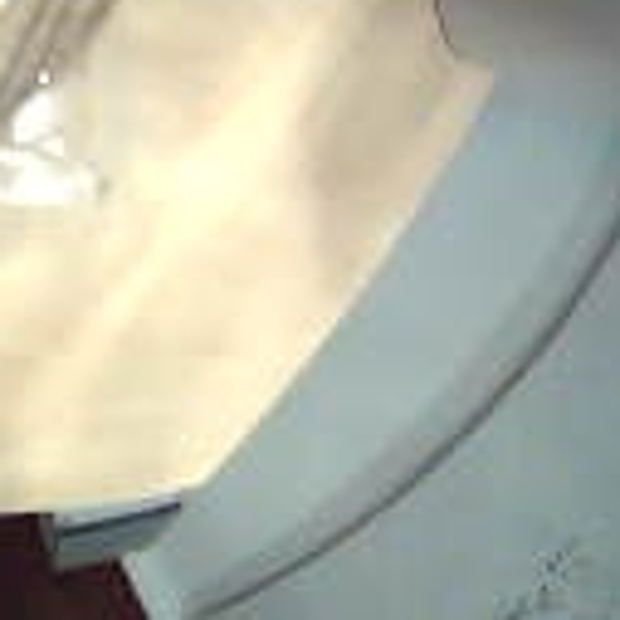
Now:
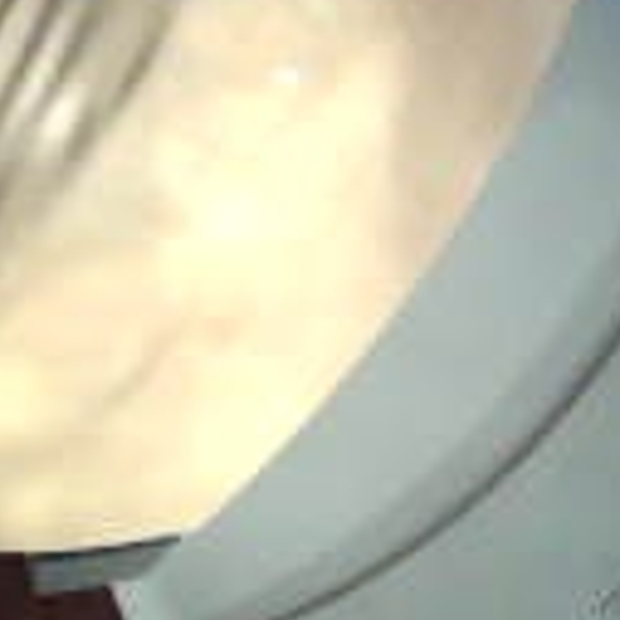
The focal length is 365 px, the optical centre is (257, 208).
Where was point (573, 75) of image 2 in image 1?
[525, 99]
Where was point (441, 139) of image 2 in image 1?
[353, 228]
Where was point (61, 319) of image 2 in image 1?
[130, 354]
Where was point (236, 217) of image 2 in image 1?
[221, 295]
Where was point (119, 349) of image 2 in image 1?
[159, 365]
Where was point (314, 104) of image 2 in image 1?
[262, 237]
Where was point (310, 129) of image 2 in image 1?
[260, 248]
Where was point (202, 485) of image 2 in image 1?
[204, 447]
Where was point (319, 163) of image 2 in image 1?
[267, 262]
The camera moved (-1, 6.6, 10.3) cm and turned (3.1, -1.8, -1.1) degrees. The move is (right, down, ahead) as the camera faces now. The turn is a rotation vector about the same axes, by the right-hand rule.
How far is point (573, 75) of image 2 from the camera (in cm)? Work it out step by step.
Same point in image 1: (525, 99)
Lens distortion: too large to triangulate
Depth ~ 50.4 cm
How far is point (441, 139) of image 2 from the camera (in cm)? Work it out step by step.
Same point in image 1: (353, 228)
Lens distortion: too large to triangulate
Depth ~ 16.8 cm
